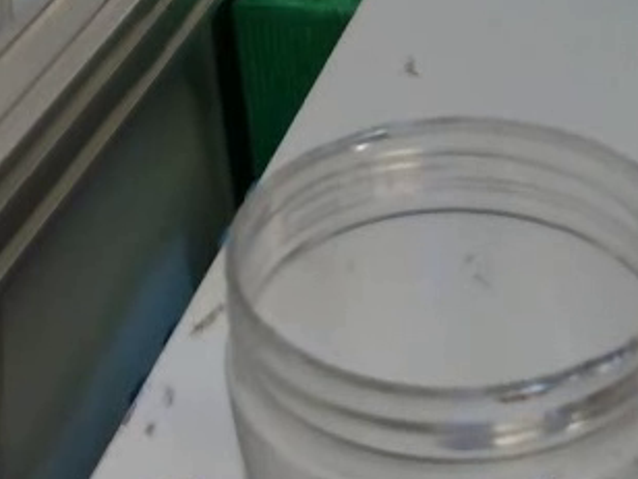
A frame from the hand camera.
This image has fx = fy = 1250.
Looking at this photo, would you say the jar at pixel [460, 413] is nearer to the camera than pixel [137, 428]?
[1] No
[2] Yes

2

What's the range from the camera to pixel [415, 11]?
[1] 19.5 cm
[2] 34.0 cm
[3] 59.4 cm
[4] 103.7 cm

3

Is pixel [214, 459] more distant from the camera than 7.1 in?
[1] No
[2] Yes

2

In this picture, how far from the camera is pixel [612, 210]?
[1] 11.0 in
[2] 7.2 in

2

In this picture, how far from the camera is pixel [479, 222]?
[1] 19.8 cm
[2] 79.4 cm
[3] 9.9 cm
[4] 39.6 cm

1

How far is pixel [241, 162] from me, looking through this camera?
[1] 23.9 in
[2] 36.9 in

2

